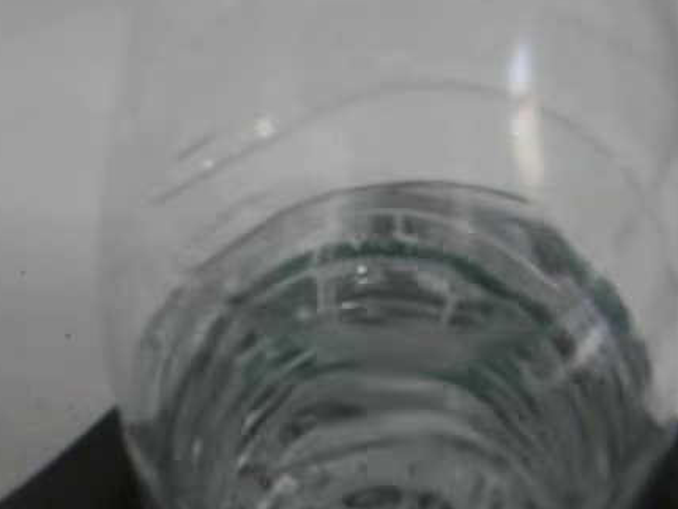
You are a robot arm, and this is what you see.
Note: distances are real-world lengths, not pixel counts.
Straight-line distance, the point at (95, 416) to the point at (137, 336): 1.0 inches.
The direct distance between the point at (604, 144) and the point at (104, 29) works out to 7.6 inches.
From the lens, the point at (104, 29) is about 11.9 inches away.
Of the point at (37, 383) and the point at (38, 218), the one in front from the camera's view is the point at (37, 383).
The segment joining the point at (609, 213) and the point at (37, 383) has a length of 6.5 inches.
